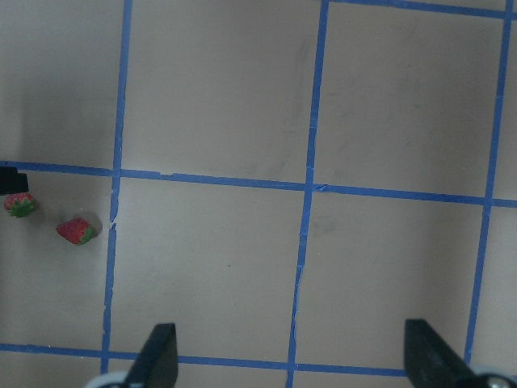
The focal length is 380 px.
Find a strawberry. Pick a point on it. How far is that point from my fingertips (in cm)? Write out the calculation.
Where the fingertips would meet: at (288, 330), depth ≈ 16.0 cm
Strawberry: at (20, 204), depth ≈ 44.4 cm
Ahead = object depth - fingertip depth = 44.4 - 16.0 = 28.4 cm
Right of the fingertips ≈ -29.6 cm
Down from the fingertips ≈ -4.7 cm
Total distance = sqrt(ahead^2 + right^2 + down^2) = sqrt(28.4^2 + (-29.6)^2 + (-4.7)^2) = 41.3 cm
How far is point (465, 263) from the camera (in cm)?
49.2
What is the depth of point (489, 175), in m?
0.484
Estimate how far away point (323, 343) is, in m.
0.494
